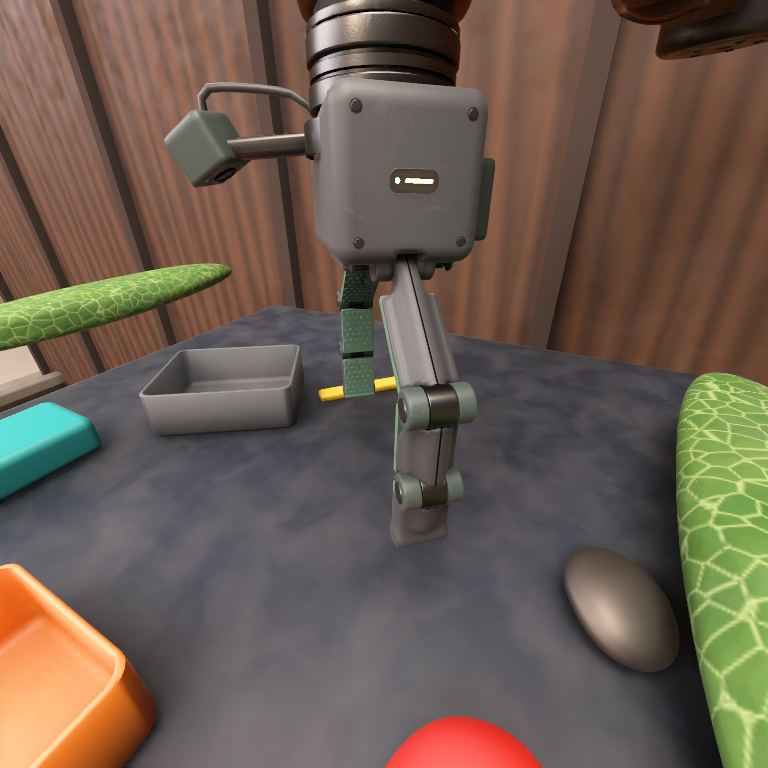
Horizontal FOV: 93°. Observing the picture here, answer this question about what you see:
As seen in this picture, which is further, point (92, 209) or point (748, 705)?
point (92, 209)

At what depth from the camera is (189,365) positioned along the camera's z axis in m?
0.40

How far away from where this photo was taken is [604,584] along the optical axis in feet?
0.60

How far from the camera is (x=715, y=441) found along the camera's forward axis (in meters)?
0.22

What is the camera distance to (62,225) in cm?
115.8

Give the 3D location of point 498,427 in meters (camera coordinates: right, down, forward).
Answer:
(0.108, 0.041, 0.342)

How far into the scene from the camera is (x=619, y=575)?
0.19m

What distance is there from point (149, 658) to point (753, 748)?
0.24 m

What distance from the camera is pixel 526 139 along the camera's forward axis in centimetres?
52.3

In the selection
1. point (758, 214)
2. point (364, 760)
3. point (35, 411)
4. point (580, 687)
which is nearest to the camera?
point (364, 760)

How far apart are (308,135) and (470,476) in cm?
24.3

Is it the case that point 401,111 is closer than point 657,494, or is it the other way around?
point 401,111

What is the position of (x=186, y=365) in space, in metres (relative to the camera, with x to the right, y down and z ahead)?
(-0.216, -0.020, 0.398)

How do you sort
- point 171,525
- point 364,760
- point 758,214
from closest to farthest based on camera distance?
point 364,760 < point 171,525 < point 758,214

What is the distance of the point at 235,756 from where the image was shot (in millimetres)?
148

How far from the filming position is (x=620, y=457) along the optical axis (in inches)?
11.96

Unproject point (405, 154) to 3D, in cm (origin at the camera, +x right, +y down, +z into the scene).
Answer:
(0.8, -8.1, 12.9)

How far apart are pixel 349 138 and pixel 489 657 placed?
0.760ft

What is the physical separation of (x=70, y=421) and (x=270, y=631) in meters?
0.24

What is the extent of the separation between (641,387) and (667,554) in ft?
0.77

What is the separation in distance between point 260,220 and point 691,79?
0.73 m

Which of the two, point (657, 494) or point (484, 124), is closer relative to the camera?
point (484, 124)

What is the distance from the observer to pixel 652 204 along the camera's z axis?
49.2 centimetres
